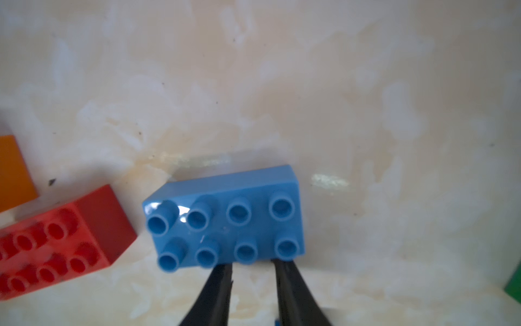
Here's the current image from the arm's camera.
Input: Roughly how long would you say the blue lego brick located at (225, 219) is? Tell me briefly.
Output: It comes to about 58 mm.
